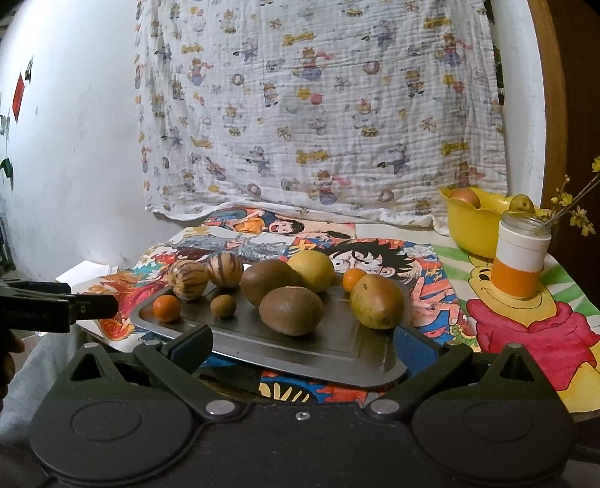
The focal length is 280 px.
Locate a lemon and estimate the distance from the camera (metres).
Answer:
(312, 270), 0.343 metres

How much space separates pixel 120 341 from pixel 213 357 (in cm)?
13.5

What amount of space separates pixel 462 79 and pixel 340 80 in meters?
0.27

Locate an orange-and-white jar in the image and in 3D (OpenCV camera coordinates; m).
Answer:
(521,259), at (0.286, 0.001, 0.286)

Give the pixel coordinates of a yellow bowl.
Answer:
[476,229]

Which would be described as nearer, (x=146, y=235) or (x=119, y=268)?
(x=146, y=235)

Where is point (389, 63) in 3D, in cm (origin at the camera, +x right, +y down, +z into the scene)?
(17.8, -40.6, 45.8)

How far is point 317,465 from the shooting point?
40 millimetres

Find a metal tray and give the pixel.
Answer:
(379,370)

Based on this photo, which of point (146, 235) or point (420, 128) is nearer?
point (420, 128)

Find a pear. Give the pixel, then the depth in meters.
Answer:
(377, 306), 0.253 meters

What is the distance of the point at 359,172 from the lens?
575 millimetres

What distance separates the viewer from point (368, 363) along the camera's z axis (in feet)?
0.76

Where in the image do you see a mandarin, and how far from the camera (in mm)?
(166, 308), 286 mm

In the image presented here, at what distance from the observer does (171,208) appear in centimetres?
76.9

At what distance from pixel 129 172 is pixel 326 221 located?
2.360 ft

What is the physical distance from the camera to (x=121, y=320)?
1.014ft

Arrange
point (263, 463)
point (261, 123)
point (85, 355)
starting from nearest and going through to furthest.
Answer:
1. point (263, 463)
2. point (85, 355)
3. point (261, 123)

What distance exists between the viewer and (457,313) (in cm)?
26.8

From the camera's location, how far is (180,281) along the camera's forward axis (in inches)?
12.63

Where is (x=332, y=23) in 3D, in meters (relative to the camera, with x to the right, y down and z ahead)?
(0.063, -0.517, 0.450)

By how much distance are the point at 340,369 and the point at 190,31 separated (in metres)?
0.87

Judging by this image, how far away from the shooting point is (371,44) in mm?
449
